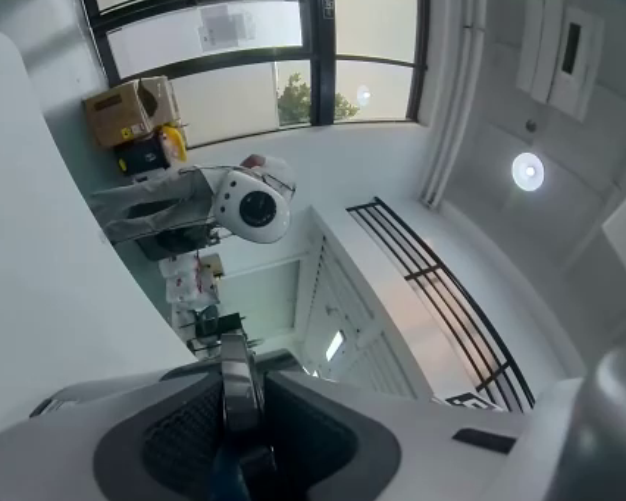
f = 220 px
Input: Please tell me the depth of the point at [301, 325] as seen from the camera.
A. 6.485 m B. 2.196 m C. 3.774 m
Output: A
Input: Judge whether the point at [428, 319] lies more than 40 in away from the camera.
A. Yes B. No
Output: A
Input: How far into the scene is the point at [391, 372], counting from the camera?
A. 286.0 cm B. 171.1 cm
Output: A
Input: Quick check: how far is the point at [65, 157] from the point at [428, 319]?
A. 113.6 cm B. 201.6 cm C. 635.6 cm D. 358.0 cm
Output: D
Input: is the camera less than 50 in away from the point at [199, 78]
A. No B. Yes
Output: A
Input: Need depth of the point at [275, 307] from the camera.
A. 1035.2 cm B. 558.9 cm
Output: B
